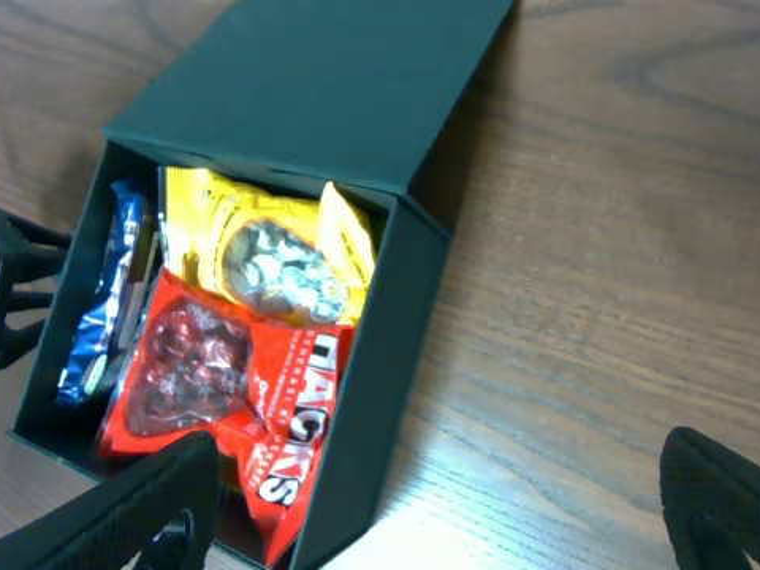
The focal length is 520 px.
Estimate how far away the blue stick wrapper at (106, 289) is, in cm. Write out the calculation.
True size ≈ 13.5 cm
Opposite edges: (75, 404), (135, 183)
Size in pixels = √((135 − 75)² + (404 − 183)²) = 229 px
Distance from the camera = focal length × true size / size in pixels = 520 × 13.5 / 229 = 30.7 cm
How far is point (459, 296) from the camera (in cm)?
30.1
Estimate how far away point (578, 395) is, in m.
0.273
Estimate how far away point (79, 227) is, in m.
0.292
